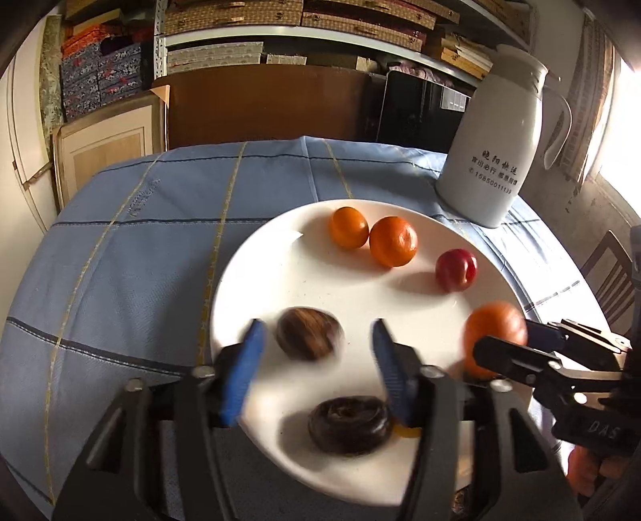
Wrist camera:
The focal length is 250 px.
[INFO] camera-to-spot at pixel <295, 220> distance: 21.3 centimetres
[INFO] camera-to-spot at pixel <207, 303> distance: 18.1 centimetres
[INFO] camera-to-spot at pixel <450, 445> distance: 4.1 centimetres
